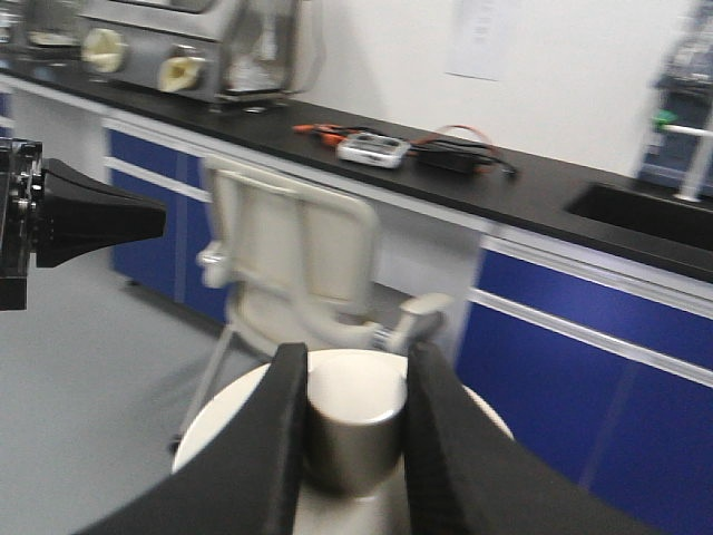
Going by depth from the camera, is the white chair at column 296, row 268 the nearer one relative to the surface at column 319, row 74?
yes
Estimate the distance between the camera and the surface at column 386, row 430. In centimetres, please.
Estimated at 11cm.
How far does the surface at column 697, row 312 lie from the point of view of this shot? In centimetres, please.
Somewhere near 112cm.
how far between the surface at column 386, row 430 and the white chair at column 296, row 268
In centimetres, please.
Around 96cm.
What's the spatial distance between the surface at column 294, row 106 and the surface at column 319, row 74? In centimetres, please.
approx 17cm
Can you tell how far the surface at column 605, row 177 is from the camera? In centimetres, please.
Its depth is about 166cm.
